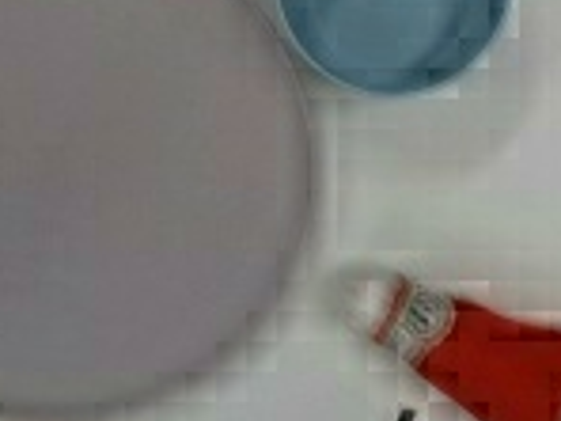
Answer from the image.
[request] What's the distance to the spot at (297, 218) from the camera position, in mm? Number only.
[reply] 557
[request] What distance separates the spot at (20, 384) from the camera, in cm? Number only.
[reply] 55.1
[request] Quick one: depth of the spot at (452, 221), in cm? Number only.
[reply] 56.5
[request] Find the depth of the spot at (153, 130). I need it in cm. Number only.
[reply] 55.4
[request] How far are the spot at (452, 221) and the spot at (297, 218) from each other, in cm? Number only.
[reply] 7.6
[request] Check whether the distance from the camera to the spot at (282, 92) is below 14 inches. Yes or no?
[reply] No.
